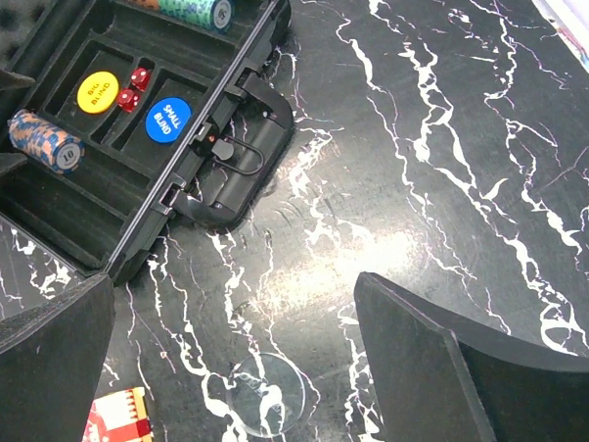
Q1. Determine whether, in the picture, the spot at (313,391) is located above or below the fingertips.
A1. below

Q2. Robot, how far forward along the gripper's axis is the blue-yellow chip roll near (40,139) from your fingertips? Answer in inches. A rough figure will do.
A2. 10 inches

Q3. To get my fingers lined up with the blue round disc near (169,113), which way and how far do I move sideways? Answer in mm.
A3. 65 millimetres left

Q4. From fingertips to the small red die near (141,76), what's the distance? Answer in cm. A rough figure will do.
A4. 34 centimetres

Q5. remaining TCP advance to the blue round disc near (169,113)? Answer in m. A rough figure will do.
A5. 0.27 metres

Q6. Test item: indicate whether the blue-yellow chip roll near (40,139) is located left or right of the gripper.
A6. left

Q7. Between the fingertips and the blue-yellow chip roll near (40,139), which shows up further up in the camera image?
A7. the blue-yellow chip roll near (40,139)

